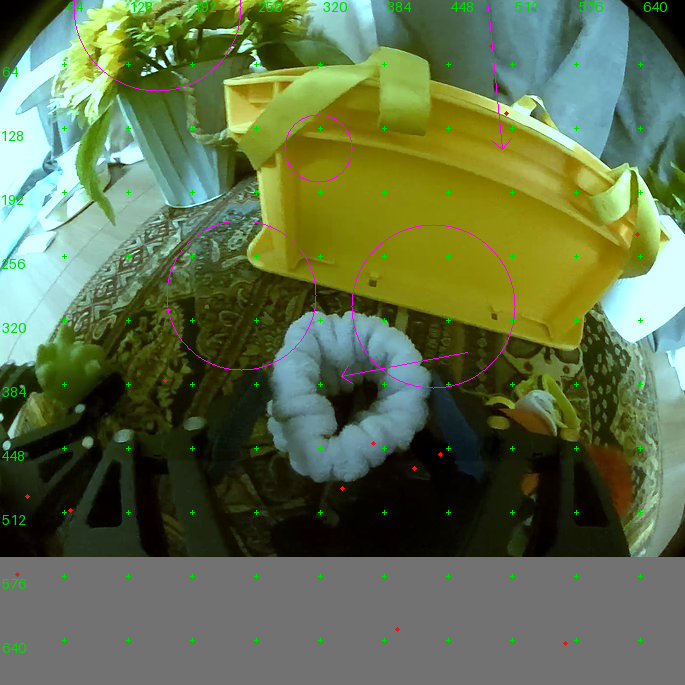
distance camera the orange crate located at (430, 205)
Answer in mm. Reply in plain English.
Judging by eye, the orange crate located at (430, 205) is 137 mm from the camera.
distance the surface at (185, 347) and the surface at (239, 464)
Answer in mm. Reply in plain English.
The distance from the surface at (185, 347) to the surface at (239, 464) is 86 mm.
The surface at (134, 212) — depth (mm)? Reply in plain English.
The z-distance from the camera to the surface at (134, 212) is 267 mm.
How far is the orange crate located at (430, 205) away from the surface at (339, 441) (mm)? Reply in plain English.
Measured point to point, the orange crate located at (430, 205) and the surface at (339, 441) are 121 mm apart.
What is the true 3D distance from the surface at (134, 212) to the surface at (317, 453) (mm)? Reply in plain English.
The estimated distance from the surface at (317, 453) to the surface at (134, 212) is 355 mm.
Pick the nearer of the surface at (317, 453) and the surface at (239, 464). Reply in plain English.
Measured from the camera, the closer of the surface at (317, 453) and the surface at (239, 464) is the surface at (317, 453).
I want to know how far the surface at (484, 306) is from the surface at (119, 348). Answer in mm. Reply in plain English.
The 3D distance between the surface at (484, 306) and the surface at (119, 348) comes to 276 mm.
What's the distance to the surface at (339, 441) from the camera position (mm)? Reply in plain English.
The camera sees the surface at (339, 441) at a depth of 85 mm.
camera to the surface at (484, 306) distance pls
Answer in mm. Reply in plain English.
The camera is separated from the surface at (484, 306) by 178 mm.
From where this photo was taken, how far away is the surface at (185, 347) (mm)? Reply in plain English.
The camera is separated from the surface at (185, 347) by 156 mm.
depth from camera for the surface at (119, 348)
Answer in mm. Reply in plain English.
The surface at (119, 348) sits 146 mm from the camera.
